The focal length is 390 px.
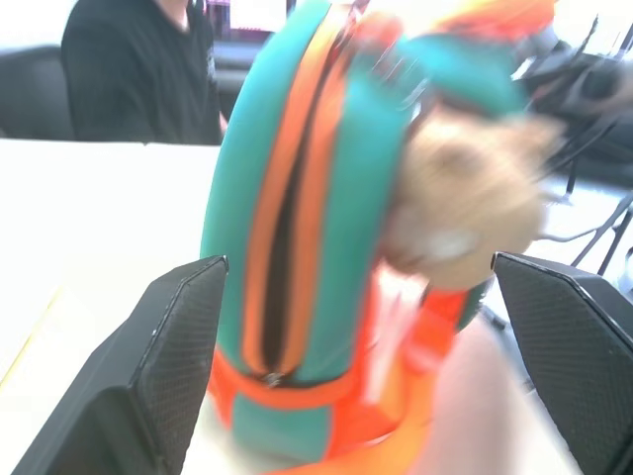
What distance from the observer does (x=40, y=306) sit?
0.321 metres

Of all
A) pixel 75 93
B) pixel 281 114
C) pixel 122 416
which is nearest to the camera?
pixel 122 416

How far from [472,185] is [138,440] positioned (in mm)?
122

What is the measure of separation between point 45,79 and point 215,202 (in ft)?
3.108

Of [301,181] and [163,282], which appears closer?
[163,282]

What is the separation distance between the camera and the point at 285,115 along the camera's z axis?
121 millimetres

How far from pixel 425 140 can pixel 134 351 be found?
0.110 metres

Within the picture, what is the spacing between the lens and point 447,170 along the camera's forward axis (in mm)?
135

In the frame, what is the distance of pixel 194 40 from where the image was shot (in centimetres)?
90.5

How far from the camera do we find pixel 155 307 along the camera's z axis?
0.070m

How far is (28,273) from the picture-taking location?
1.141 feet

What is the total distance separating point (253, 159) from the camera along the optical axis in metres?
0.124

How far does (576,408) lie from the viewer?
70 millimetres

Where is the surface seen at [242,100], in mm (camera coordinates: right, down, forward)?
(-24, -44, 125)

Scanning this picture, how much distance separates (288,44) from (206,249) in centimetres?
7.4

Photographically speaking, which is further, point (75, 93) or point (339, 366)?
point (75, 93)

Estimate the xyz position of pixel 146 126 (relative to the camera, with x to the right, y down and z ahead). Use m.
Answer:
(-0.376, -0.251, 0.860)

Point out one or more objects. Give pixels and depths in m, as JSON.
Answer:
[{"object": "backpack", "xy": [326, 198], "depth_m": 0.126}]
